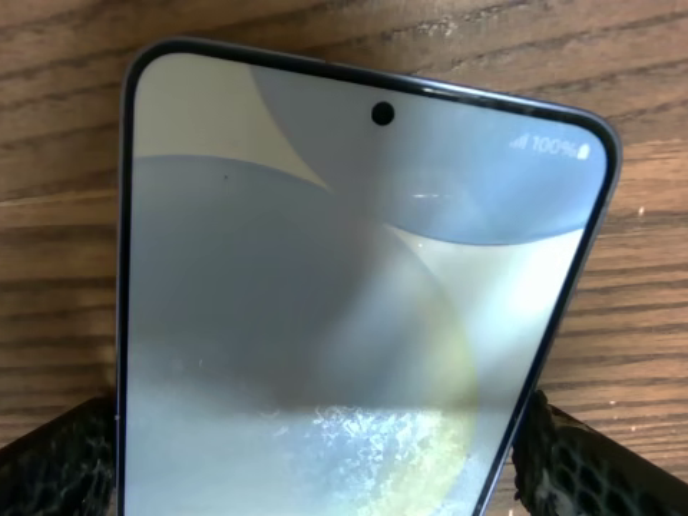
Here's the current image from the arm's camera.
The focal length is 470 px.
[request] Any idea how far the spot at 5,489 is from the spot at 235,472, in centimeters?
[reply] ~4.3 centimeters
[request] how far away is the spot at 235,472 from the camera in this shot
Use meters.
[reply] ~0.095 meters
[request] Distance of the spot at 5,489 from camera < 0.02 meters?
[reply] nope
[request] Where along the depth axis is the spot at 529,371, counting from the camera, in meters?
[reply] ~0.091 meters
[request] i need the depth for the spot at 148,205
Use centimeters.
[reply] ~7.5 centimeters
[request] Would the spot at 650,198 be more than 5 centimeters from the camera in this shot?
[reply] yep
